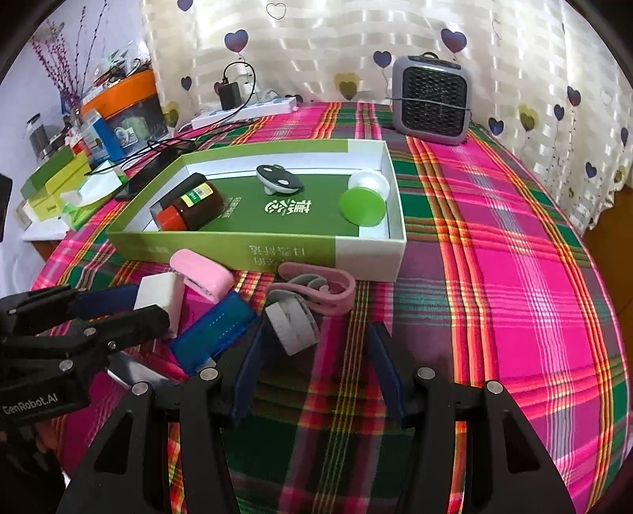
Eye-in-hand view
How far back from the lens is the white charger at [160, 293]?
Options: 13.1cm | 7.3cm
13.1cm

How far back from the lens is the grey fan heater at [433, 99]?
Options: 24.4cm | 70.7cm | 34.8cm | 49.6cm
24.4cm

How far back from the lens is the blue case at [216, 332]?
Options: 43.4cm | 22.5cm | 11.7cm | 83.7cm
11.7cm

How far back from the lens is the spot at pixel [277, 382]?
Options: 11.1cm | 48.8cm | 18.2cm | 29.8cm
11.1cm

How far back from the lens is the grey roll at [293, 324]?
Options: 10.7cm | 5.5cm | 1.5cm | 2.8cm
10.7cm

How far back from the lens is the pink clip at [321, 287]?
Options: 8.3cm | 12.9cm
12.9cm

